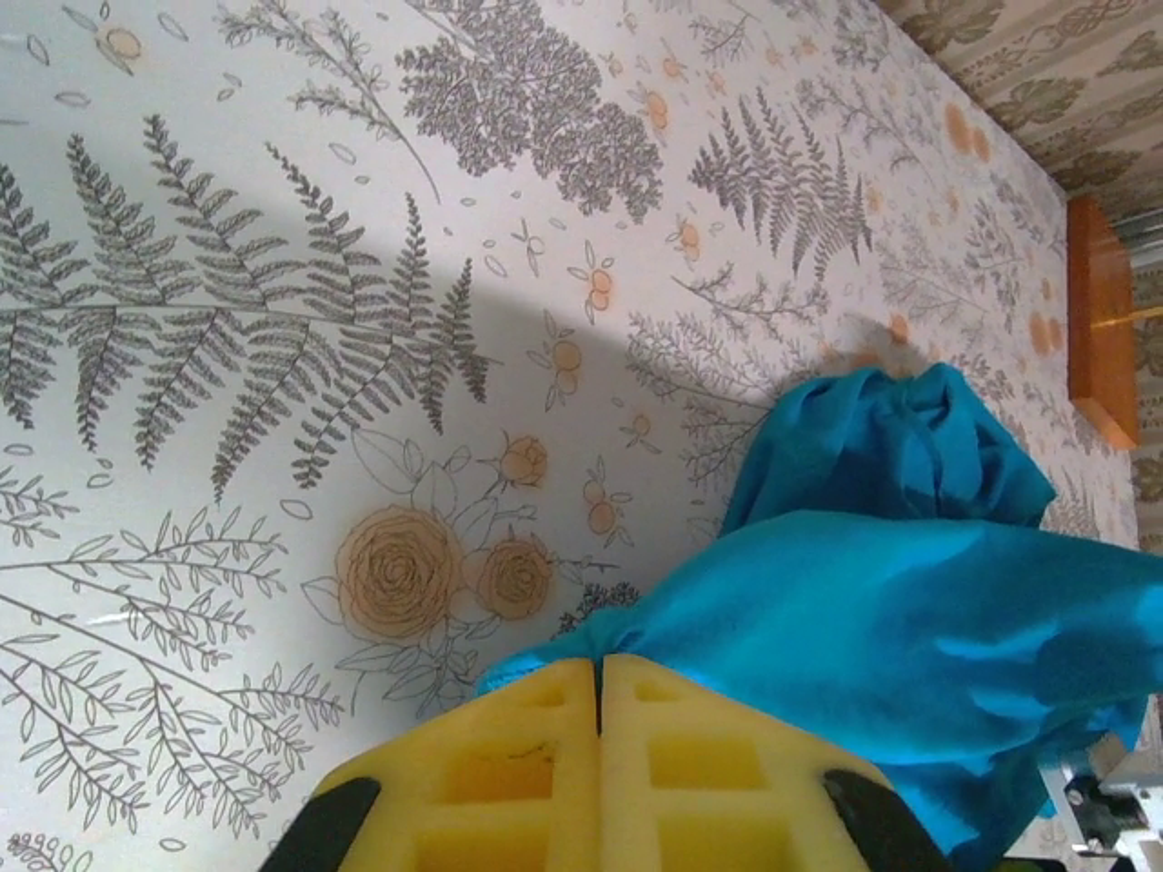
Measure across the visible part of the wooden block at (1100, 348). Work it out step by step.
Actual size ≈ 22.6 cm
Edge pixels: (1094, 200), (1105, 437)
Size in pixels = √((1105 - 1094)² + (437 - 200)²) = 237 px
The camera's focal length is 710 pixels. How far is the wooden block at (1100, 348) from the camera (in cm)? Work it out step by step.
Distance from the camera = focal length · actual size / size in pixels = 710 · 22.6 / 237 = 67.7 cm
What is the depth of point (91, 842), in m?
0.158
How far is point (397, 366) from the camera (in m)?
0.220
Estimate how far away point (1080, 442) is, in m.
0.605
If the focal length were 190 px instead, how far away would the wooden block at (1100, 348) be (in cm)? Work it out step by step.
Distance from the camera = focal length · actual size / size in pixels = 190 · 22.6 / 237 = 18.1 cm
